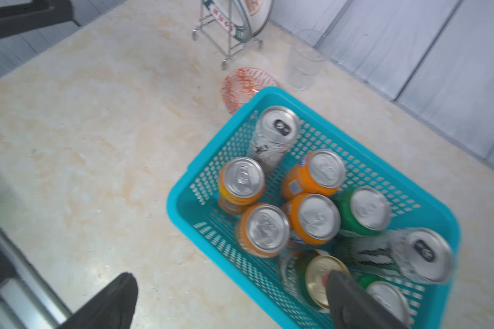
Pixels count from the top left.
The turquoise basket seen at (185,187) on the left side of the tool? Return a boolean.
True
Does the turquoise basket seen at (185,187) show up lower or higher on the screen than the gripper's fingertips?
Higher
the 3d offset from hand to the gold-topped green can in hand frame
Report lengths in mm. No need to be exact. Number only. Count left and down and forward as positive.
-102, 132, 91
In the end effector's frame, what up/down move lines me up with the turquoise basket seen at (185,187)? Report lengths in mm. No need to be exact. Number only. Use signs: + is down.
63
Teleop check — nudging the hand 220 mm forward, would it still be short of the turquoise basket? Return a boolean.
False
